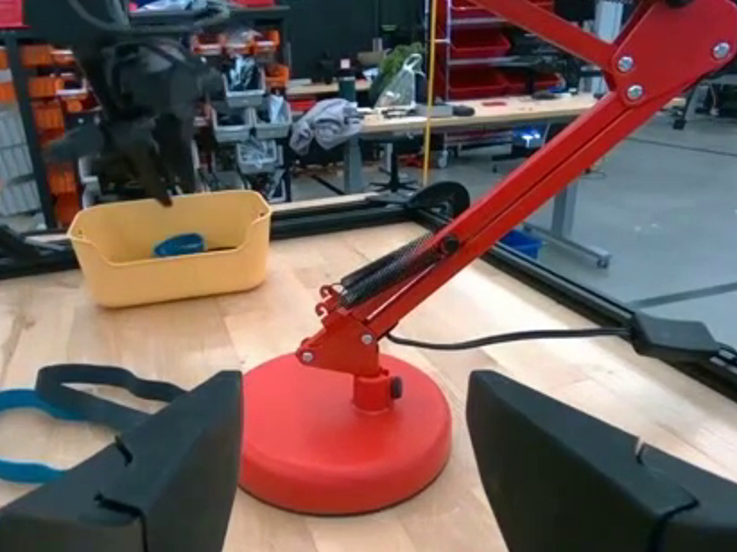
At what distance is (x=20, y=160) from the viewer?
2.373 meters

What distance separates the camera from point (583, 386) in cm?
42.9

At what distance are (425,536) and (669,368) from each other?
0.254m

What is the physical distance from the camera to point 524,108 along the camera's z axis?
272.5 cm

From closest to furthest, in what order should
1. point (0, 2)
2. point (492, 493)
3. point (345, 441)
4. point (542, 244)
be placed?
point (492, 493) → point (345, 441) → point (0, 2) → point (542, 244)

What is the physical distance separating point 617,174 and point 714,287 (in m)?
2.157

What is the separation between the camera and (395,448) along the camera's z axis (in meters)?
0.324

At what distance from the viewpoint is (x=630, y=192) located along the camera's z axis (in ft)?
13.506

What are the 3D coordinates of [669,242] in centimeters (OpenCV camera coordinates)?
(152.9, -16.6, 319.0)

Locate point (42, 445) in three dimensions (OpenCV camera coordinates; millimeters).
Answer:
(-216, 113, 358)

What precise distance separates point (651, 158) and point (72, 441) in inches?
214.55

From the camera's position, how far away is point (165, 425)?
0.252 ft

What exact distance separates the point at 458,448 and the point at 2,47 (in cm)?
267.1

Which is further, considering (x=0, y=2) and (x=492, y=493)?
(x=0, y=2)

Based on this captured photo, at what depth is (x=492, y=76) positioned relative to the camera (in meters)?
4.344

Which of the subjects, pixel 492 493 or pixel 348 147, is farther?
pixel 348 147

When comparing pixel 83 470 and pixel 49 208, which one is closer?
pixel 83 470

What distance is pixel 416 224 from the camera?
0.803 metres

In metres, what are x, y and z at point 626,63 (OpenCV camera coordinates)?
(0.106, -0.088, 0.257)

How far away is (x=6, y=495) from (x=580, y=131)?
14.27 inches

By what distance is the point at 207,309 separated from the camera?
557mm

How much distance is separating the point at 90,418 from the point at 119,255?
315 millimetres

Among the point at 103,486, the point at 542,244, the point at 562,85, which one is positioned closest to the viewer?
the point at 103,486
